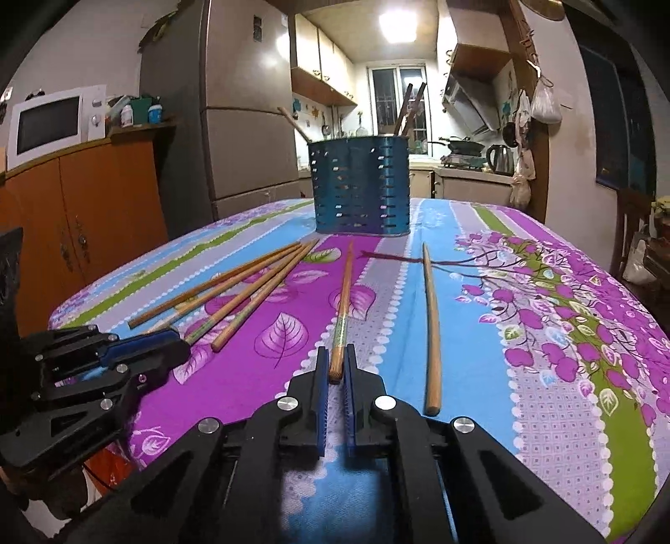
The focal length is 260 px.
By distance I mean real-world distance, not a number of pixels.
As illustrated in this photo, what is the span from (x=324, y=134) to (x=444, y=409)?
3337 mm

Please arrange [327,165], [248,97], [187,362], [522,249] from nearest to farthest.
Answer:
[187,362], [522,249], [327,165], [248,97]

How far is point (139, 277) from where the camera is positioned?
0.30 meters

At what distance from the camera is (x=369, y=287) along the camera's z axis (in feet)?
0.70

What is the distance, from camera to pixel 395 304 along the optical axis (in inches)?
7.41

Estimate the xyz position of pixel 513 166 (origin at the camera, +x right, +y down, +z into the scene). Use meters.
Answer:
(1.142, -0.754, 1.217)

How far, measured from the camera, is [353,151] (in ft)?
1.02

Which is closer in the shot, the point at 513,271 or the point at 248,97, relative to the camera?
the point at 513,271

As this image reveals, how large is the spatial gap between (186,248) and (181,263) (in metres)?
0.09

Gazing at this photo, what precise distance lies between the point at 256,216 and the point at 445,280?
49.8 centimetres

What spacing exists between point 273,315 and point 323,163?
24.7 cm

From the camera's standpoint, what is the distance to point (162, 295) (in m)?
0.24

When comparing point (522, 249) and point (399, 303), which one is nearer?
point (399, 303)

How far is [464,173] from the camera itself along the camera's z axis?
50.12 inches

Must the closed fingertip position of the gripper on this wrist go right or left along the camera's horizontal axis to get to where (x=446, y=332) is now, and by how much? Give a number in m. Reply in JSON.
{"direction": "right", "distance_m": 0.070}

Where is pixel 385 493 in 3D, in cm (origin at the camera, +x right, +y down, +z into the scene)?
(1.9, 7.5, 6.9)

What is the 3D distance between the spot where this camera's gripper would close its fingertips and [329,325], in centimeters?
4.4

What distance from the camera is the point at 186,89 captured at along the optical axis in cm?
64.7

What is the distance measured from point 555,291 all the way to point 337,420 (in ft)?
0.73

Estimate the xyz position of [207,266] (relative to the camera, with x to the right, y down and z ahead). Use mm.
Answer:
(-161, -24, 300)

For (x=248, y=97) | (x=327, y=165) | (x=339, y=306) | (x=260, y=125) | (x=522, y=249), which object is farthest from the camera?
(x=260, y=125)

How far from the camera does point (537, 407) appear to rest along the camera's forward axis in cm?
8.6

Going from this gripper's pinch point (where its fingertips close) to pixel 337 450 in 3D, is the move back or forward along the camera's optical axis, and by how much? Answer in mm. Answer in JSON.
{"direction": "back", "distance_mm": 40}

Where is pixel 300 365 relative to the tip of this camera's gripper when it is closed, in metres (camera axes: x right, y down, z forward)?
(-0.020, 0.008, 0.009)

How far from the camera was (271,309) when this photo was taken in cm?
19.5

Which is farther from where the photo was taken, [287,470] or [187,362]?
[187,362]

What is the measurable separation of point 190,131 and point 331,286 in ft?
3.04
